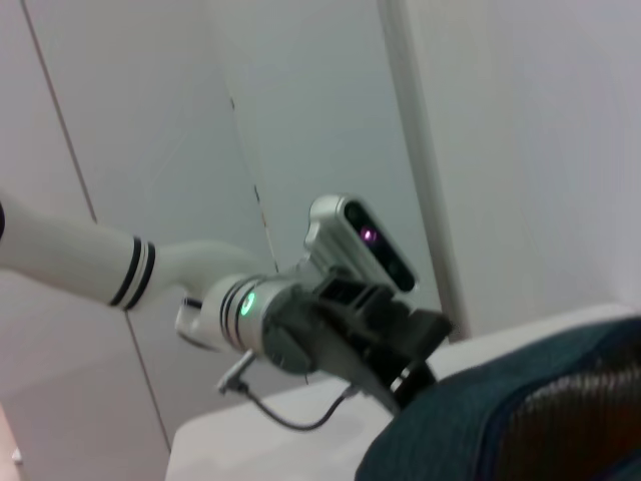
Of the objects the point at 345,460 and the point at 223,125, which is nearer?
the point at 345,460

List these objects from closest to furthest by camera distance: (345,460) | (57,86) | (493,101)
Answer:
1. (345,460)
2. (493,101)
3. (57,86)

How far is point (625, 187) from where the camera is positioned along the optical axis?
2.335ft

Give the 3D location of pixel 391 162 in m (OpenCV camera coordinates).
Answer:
(0.152, -0.191, 1.445)

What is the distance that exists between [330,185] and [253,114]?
24.7 centimetres

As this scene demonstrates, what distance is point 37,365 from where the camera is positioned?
1495mm

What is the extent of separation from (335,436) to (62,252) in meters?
0.330

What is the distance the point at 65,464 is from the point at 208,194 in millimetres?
793

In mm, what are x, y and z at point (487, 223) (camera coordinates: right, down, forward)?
(299, -35, 1137)

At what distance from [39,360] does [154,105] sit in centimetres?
67.9

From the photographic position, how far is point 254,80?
4.674ft

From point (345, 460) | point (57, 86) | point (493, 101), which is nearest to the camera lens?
point (345, 460)

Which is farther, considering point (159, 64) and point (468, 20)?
point (159, 64)

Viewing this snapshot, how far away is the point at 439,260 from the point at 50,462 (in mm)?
1117

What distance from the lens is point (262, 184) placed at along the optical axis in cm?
147.5

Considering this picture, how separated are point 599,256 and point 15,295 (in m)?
1.276

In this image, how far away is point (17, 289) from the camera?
1447 millimetres

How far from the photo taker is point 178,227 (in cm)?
150.1

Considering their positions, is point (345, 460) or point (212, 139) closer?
point (345, 460)

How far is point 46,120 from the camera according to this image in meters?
1.416

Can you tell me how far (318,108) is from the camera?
4.697 ft

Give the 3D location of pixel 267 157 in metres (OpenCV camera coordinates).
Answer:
(-0.145, -0.206, 1.468)

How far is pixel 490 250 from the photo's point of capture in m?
1.155
